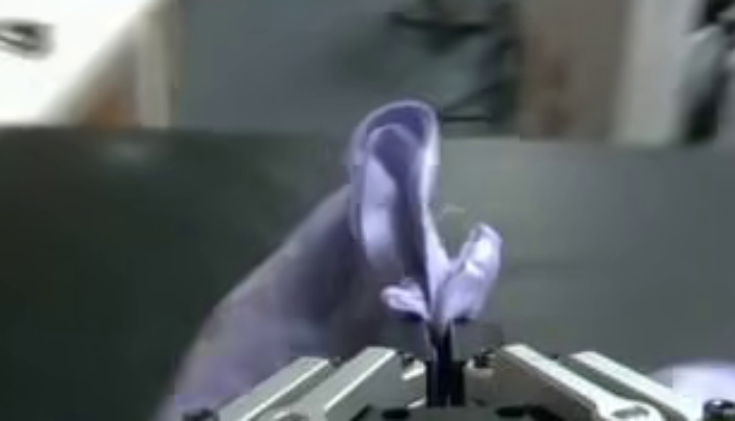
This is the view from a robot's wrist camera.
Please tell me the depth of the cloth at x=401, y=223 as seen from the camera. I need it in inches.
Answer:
Maybe 10.6 inches.
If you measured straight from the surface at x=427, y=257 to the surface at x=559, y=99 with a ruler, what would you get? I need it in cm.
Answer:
That's roughly 152.7 centimetres.
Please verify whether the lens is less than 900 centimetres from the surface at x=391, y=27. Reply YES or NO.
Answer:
YES
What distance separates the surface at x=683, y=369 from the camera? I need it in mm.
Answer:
Approximately 398 millimetres.
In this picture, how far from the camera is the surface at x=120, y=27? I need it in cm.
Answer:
94.7 centimetres or so.
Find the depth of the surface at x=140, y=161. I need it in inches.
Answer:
About 23.1 inches.
